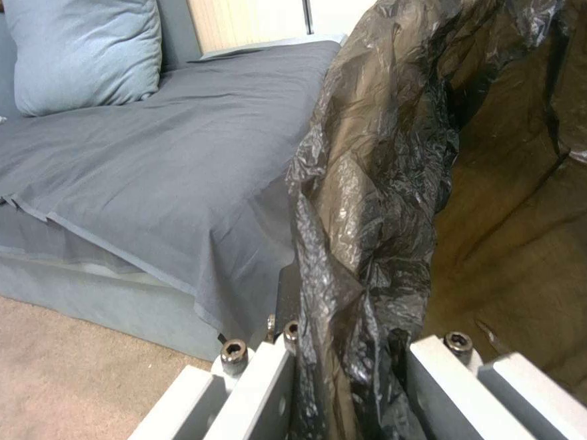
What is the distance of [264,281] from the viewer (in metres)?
0.507

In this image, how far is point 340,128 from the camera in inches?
4.83

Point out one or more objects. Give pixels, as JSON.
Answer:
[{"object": "bag", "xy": [382, 187]}]

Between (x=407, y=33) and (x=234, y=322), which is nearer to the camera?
(x=407, y=33)

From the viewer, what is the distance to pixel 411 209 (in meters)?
0.130

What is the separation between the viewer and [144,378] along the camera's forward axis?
0.658 meters

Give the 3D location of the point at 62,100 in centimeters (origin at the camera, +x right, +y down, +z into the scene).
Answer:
(-71.0, -27.5, 101.2)

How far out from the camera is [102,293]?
678 mm

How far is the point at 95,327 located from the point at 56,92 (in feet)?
2.000

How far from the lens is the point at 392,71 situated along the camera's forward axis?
0.403 feet

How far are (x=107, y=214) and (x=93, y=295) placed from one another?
233 mm

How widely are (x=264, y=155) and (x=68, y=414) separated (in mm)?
523

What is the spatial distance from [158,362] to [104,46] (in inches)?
28.75

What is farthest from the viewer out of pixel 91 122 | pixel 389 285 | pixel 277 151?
pixel 91 122

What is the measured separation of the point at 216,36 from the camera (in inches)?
46.04

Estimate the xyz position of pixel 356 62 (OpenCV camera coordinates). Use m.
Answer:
(0.025, -0.046, 0.128)

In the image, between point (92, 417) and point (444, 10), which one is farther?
point (92, 417)

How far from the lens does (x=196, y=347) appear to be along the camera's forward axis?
63.7 centimetres
